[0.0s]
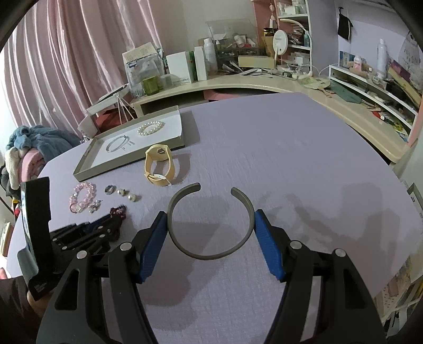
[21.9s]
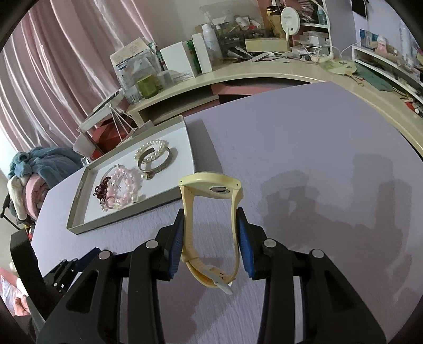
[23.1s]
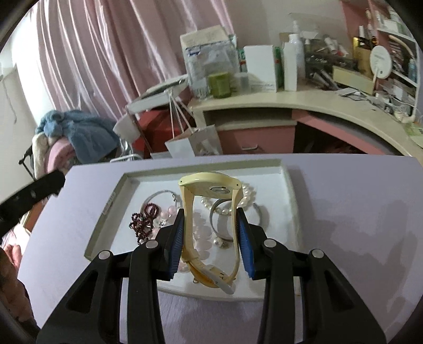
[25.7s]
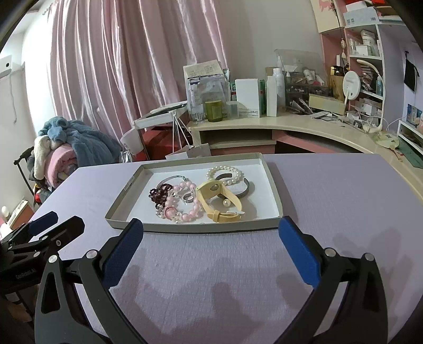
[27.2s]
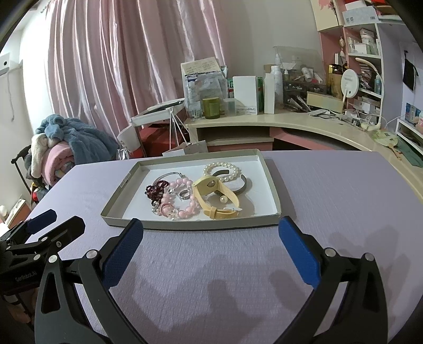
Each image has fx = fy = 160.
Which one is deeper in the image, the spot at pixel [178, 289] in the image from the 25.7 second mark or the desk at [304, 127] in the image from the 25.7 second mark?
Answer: The more distant is the desk at [304, 127] in the image from the 25.7 second mark.
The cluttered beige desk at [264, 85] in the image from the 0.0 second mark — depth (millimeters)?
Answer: That's 609 millimeters.
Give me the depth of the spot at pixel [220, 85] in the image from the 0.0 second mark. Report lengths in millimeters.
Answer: Looks like 689 millimeters.
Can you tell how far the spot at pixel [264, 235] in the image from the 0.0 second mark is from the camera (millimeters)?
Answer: It's about 91 millimeters away.
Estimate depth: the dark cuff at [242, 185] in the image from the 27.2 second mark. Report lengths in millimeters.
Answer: That's 296 millimeters.
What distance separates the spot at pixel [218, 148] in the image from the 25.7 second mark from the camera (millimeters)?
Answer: Around 738 millimeters.
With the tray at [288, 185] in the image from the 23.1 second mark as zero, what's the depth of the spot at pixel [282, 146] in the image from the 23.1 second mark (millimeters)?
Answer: 420 millimeters, approximately.
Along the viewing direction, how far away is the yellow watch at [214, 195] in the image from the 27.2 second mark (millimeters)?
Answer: It's roughly 286 millimeters from the lens.
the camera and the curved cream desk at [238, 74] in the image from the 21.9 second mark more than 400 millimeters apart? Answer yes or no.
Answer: Yes.
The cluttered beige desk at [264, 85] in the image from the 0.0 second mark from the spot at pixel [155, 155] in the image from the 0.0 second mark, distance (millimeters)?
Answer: Around 578 millimeters.
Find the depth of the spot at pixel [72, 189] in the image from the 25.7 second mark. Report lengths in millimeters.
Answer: Around 399 millimeters.
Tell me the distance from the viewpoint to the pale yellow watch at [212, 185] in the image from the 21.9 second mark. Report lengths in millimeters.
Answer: Around 113 millimeters.
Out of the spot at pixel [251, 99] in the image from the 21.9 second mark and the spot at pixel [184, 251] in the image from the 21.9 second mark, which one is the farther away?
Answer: The farther one is the spot at pixel [251, 99] in the image from the 21.9 second mark.
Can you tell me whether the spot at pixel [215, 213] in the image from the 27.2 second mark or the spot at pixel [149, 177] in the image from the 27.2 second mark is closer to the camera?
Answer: Should be the spot at pixel [215, 213] in the image from the 27.2 second mark.
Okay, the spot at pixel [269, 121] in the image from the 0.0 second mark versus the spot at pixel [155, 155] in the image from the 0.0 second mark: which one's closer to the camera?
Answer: The spot at pixel [155, 155] in the image from the 0.0 second mark is the nearer one.
